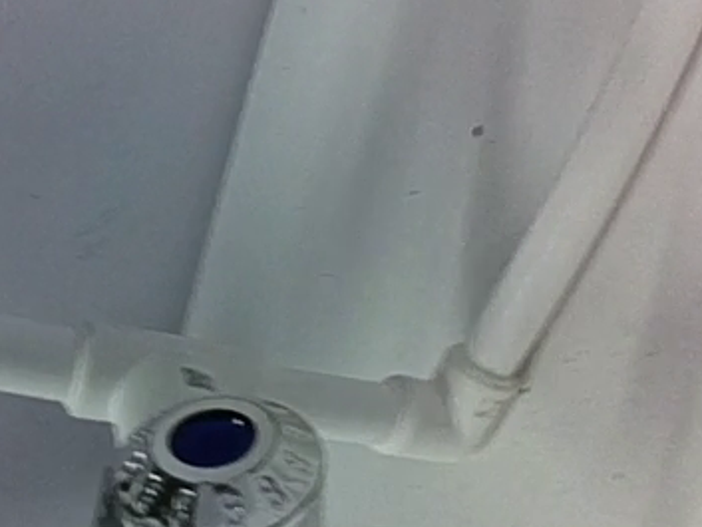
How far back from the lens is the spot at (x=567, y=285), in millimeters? It's about 273 millimeters away.
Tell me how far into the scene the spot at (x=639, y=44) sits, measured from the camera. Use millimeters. Roughly 234 millimeters from the viewpoint.
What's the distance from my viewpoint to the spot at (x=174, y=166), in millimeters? Roughly 678 millimeters.
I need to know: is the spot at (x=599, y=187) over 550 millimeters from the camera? No
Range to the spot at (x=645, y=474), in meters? The camera is 0.222 meters from the spot at (x=645, y=474).
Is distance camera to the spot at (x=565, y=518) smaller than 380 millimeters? Yes
